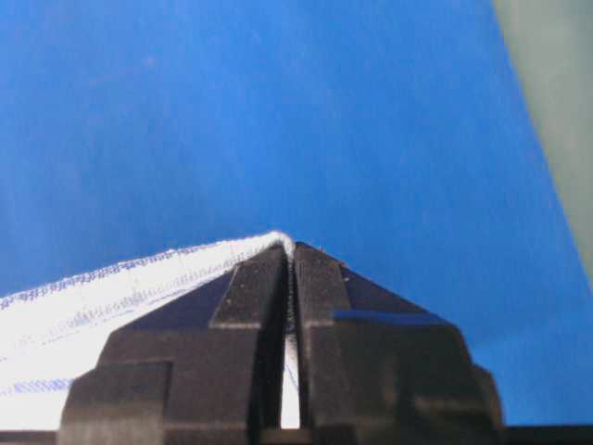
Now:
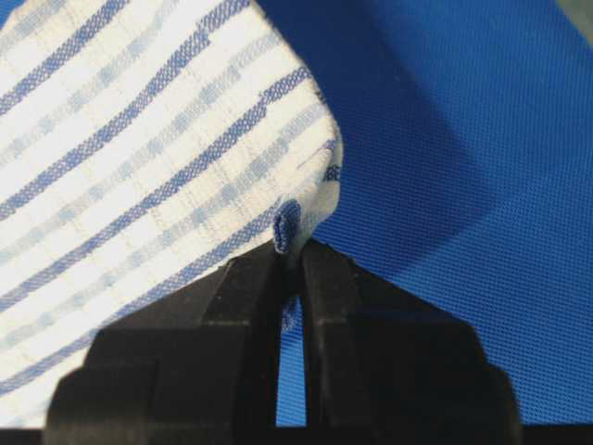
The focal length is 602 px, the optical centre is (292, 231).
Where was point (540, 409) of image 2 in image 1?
out of view
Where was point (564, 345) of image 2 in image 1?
out of view
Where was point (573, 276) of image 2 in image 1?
out of view
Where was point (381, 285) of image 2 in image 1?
on the gripper
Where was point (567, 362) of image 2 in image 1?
out of view
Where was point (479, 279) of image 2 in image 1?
out of view
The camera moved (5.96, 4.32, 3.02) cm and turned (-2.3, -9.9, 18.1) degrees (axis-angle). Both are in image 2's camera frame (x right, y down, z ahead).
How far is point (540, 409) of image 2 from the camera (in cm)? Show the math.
Same point in image 1: out of view, so can't triangulate
Depth by eye: about 20.0 cm
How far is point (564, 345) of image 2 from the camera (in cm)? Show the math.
Same point in image 1: out of view, so can't triangulate
Depth by eye: about 20.3 cm
